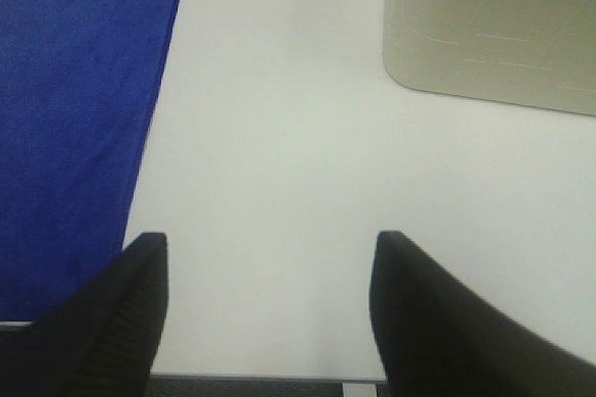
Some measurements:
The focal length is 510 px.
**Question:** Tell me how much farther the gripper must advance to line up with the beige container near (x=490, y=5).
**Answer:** 23.8 cm forward.

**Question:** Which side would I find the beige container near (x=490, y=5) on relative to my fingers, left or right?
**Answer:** Pretty sure it's right.

